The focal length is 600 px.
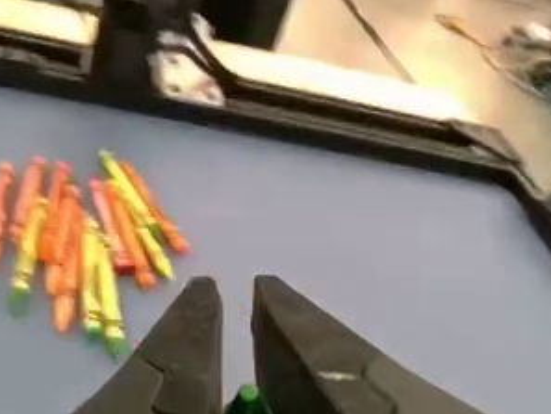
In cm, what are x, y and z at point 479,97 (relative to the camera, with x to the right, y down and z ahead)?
(106.6, -58.4, 342.7)

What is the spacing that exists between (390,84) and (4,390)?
55.4 centimetres

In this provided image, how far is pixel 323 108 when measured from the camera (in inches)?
22.45

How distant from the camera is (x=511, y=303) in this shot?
449 mm

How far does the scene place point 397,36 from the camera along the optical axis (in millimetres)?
3828

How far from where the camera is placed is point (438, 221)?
505 mm

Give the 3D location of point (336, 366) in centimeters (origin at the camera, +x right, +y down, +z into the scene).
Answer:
(0.7, 1.9, 7.3)

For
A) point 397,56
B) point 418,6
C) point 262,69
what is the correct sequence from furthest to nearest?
point 418,6 → point 397,56 → point 262,69

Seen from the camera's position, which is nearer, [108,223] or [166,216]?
[108,223]

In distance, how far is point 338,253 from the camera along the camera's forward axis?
0.43 m

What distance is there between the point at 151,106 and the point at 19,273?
22.1 cm

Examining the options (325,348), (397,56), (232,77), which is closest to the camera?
(325,348)

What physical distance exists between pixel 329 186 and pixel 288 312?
408mm

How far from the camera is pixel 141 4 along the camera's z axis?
17.50 inches

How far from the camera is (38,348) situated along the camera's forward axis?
0.919 feet

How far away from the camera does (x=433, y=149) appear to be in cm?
57.3

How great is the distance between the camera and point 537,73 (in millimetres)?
3709

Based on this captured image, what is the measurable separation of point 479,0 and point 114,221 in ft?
16.72

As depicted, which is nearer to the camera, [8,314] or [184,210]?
[8,314]

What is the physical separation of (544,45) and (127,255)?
13.362 feet

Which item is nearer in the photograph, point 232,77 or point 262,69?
point 232,77

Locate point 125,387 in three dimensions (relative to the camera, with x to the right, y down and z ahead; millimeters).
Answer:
(-17, 20, 65)

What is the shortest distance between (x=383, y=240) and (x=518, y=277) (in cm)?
10.6
